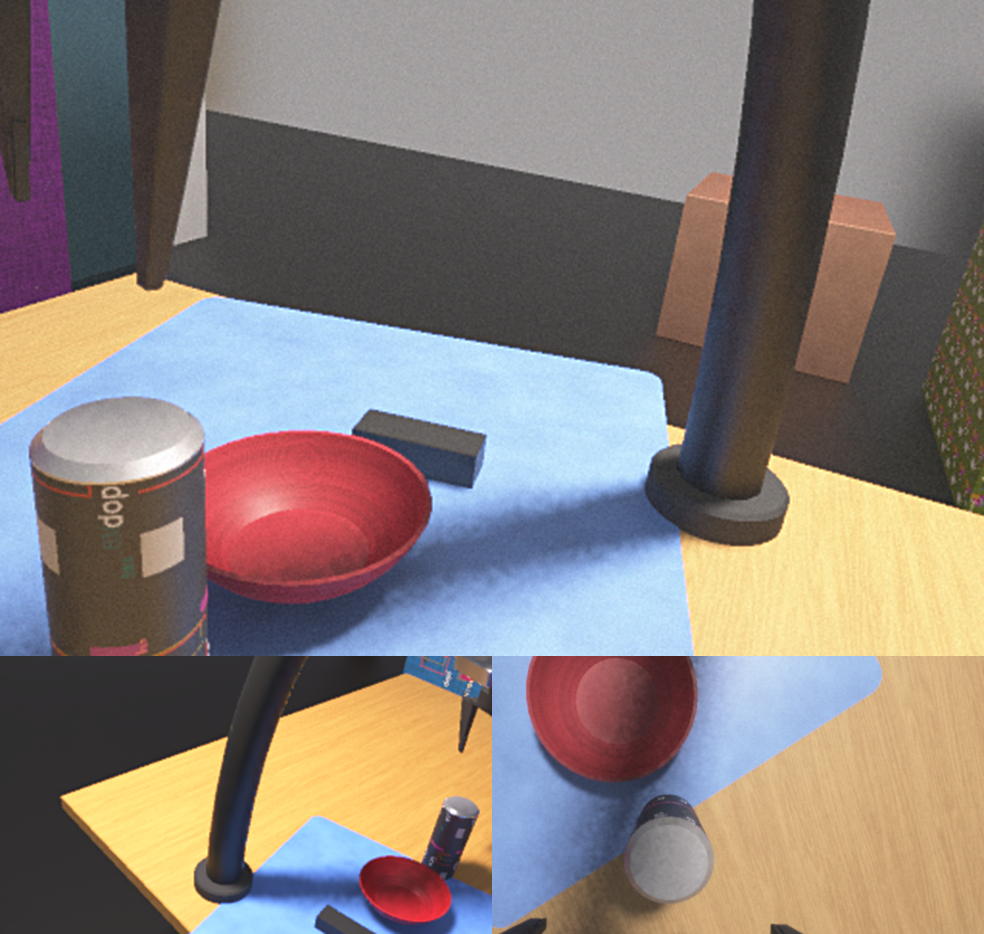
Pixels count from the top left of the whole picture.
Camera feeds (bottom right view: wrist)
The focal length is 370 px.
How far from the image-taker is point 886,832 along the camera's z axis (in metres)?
0.38

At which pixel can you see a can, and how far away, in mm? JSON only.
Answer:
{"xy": [669, 852], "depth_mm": 208}

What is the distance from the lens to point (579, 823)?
324 millimetres

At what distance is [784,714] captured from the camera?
0.35 meters

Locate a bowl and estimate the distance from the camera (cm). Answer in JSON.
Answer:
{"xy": [611, 692], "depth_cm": 31.5}

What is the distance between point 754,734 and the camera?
1.138 ft

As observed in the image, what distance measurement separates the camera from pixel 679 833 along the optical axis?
0.684ft

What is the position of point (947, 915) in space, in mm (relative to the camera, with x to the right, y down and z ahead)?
(198, 120, 403)

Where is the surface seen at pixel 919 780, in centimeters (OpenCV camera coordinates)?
(16.1, -1.1, 38.2)

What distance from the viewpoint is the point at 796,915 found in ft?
1.23

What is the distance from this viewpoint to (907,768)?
378 millimetres

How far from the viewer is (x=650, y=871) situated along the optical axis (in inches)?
8.17
